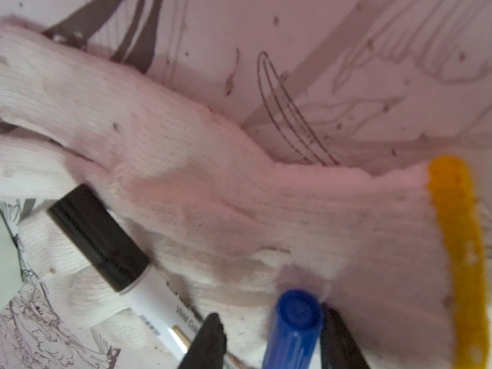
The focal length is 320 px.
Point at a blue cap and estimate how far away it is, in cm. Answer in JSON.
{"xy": [296, 316], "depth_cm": 8.8}
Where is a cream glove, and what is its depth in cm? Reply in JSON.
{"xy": [252, 227], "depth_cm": 8.7}
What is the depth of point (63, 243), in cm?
14.2
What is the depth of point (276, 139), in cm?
8.3
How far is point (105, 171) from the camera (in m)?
0.105
